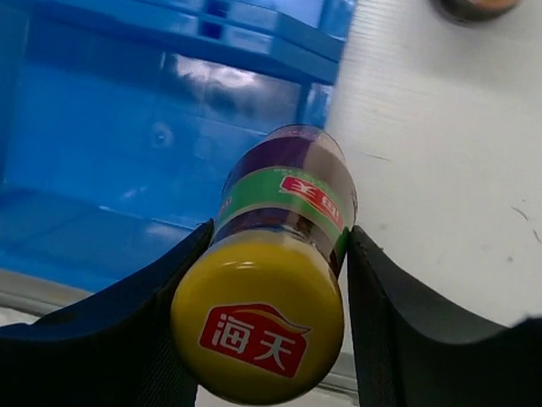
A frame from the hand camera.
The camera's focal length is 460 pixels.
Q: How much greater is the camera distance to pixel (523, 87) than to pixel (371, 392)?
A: 21.5 cm
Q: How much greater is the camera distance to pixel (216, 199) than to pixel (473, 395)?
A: 30.0 cm
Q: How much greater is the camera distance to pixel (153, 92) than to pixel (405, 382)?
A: 27.0 cm
